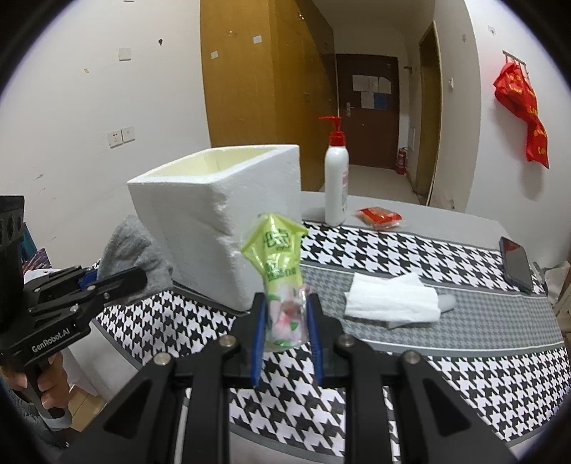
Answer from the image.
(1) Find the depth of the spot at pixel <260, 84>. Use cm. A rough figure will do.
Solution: Looks like 115 cm.
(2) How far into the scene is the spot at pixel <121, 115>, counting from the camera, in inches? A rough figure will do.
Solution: Its depth is about 31 in.
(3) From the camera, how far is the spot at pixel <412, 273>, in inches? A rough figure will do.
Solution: Roughly 11 in.
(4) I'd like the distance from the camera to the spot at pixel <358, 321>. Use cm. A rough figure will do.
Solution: Estimated at 23 cm.
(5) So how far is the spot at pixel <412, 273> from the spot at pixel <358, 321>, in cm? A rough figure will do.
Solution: Around 12 cm.
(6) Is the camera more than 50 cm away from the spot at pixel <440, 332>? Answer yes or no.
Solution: No.
